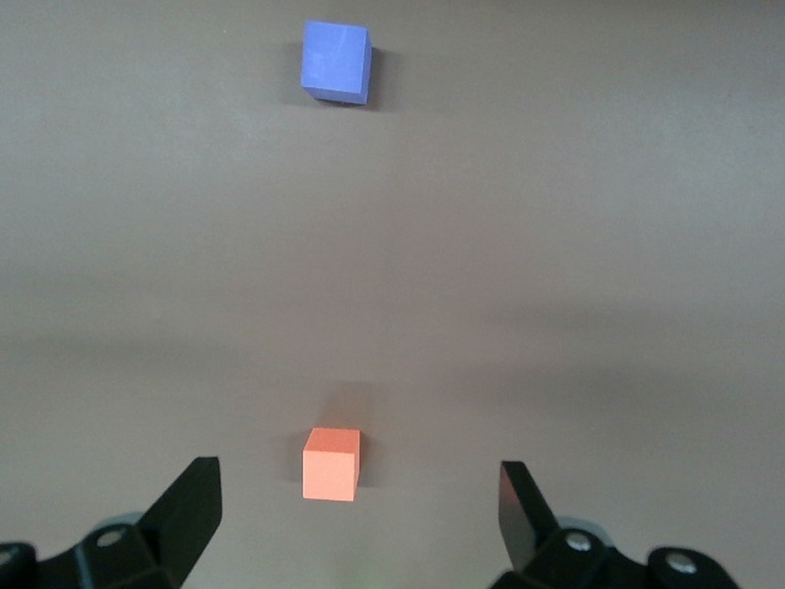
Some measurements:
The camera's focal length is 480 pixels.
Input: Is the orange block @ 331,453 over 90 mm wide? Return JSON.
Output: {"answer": false}
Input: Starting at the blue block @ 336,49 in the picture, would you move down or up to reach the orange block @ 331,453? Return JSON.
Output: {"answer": "down"}
